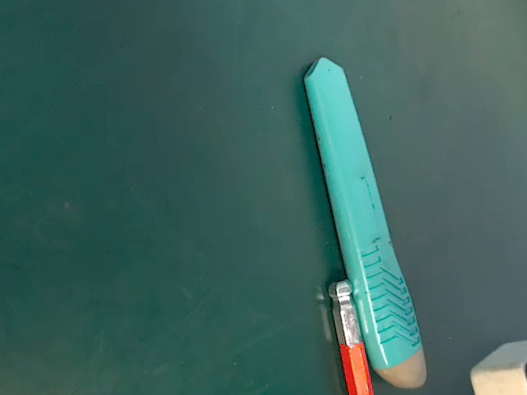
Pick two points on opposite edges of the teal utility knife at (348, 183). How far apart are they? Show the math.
Physical size ≈ 14.8 cm
Edge pixels: (315, 63), (406, 387)
Apparent size = √((406 − 315)² + (387 − 63)²) = 337 px
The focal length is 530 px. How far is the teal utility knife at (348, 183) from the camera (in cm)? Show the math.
Distance = focal length × physical size ÷ apparent size = 530 × 14.8 ÷ 337 = 23.3 cm
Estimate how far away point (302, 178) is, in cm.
24.3
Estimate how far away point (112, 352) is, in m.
0.19
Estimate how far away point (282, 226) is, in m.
0.23
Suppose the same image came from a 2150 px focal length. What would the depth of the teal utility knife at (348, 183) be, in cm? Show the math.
Distance = focal length × physical size ÷ apparent size = 2150 × 14.8 ÷ 337 = 94.4 cm
